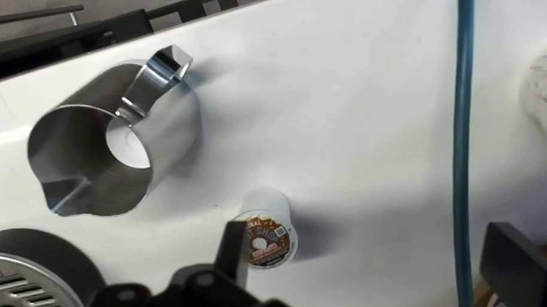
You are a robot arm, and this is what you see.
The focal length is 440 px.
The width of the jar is 6.5 cm.
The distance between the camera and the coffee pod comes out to 29.3 cm.
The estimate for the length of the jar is 10.9 cm.
